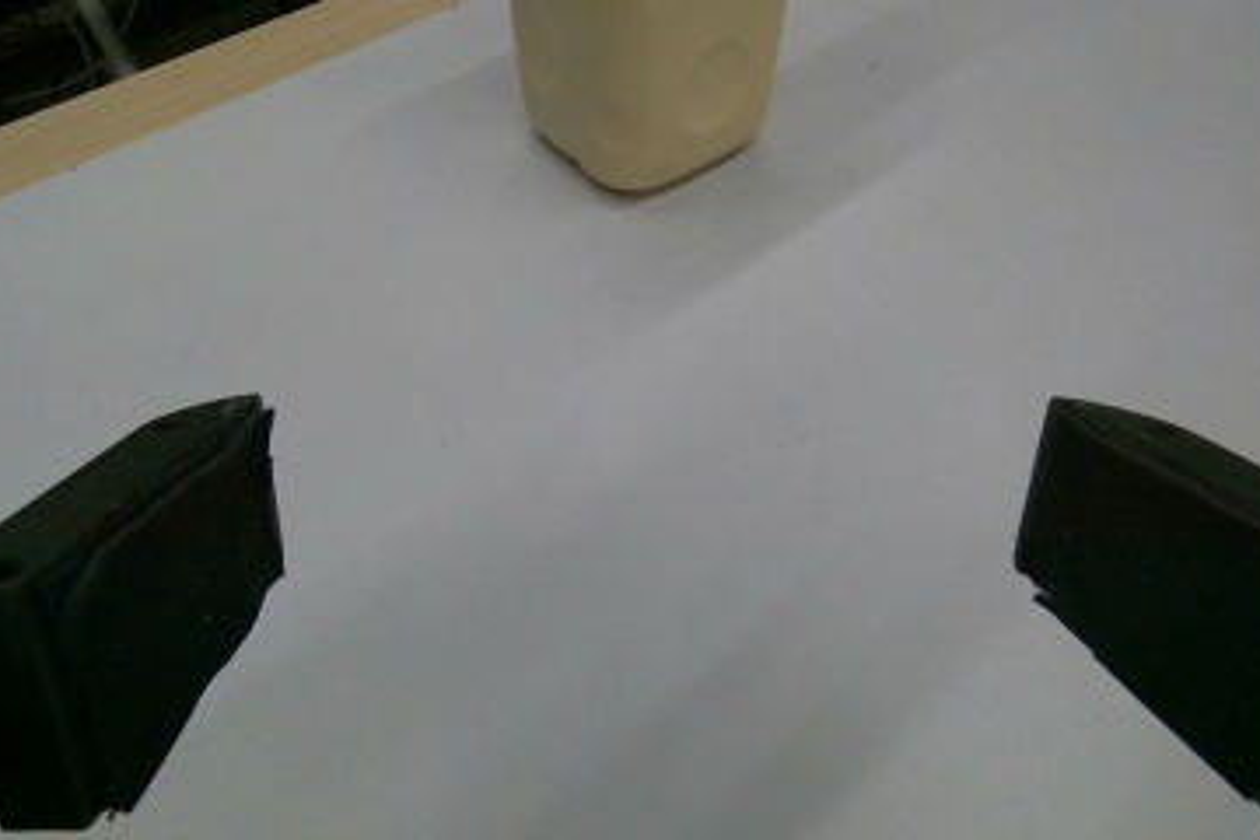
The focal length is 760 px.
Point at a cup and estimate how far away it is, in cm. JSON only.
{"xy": [649, 85], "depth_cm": 25.6}
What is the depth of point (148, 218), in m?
0.307
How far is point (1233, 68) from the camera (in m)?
0.339
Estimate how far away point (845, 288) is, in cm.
27.1
